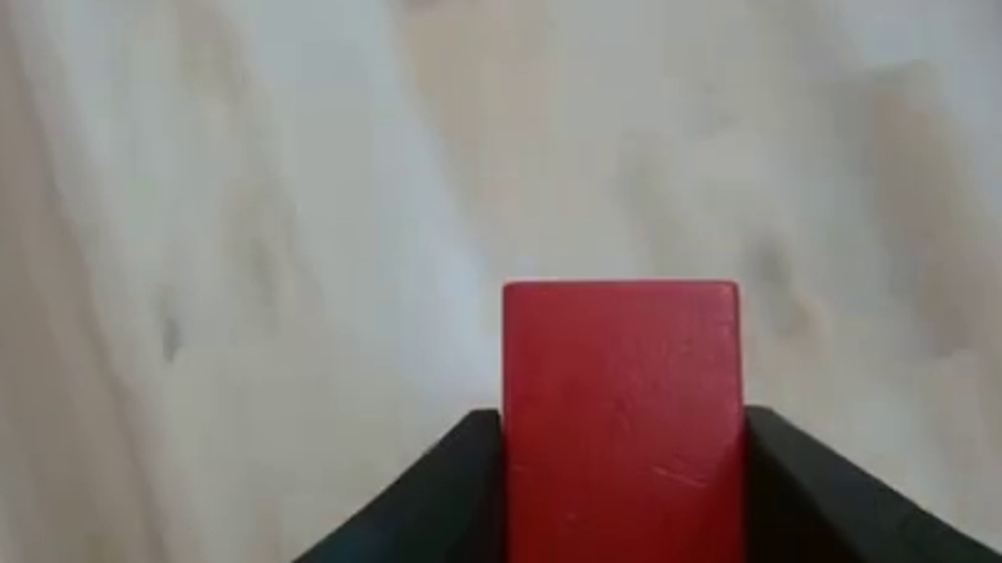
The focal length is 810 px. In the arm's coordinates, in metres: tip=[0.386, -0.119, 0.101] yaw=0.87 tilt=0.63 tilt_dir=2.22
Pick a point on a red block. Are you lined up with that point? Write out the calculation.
Red block: at (623, 430)
Where the gripper would land if lowered straight down: (607, 447)
Error right in the picture ≈ -0.002 m
Error up in the picture ≈ 0.001 m
Picture right, in the arm's axes = (cos(yaw), sin(yaw)) = (cos(0.87), sin(0.87)) = (0.645, 0.764)
Picture up, in the arm's axes = (-sin(yaw), cos(yaw)) = (-0.764, 0.645)
Move = error right × picture right + error up × picture up = -0.002 × (0.645, 0.764) + 0.001 × (-0.764, 0.645) = (-0.002, -0.001) m
New position = tip + move = (0.386, -0.119) + (-0.002, -0.001) = (0.384, -0.120) m
Distance to move = √((-0.002)² + (-0.001)²) = 0.002 m
Lined up (within 0.02 m)? 0.002 < 0.02, so yes
